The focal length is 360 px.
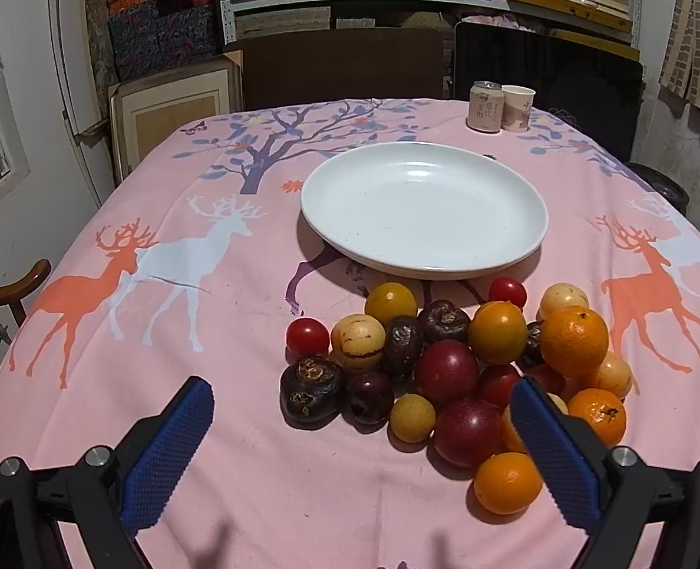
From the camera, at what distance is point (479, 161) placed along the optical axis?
42.1 cm

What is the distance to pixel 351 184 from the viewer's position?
0.42 m

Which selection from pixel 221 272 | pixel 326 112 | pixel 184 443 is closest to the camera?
pixel 184 443

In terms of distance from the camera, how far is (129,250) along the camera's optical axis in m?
0.35

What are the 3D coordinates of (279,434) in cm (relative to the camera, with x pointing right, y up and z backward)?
(-4.4, -9.3, -20.9)

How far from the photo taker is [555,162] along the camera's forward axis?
1.626ft

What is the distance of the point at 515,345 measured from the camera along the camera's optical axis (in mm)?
196

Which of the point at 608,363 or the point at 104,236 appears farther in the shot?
the point at 104,236

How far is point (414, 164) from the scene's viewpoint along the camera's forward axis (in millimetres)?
447

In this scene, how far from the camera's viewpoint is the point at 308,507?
0.17 m

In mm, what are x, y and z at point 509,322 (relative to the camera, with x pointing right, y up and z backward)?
(93, -23, -197)

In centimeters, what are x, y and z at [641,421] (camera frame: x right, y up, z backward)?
(20.6, -9.9, -18.2)

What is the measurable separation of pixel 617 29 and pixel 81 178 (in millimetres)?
2547

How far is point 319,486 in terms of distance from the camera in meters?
0.18

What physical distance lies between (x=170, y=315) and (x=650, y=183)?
1.71 metres

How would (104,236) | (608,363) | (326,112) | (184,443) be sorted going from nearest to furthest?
1. (184,443)
2. (608,363)
3. (104,236)
4. (326,112)

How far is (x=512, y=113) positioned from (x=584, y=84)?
110.9 centimetres

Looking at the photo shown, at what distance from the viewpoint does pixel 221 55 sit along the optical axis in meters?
1.20

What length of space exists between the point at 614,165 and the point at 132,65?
6.103ft

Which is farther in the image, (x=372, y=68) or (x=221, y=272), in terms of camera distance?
(x=372, y=68)

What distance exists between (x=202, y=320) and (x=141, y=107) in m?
1.47

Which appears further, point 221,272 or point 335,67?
point 335,67

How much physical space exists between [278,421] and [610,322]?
274 mm
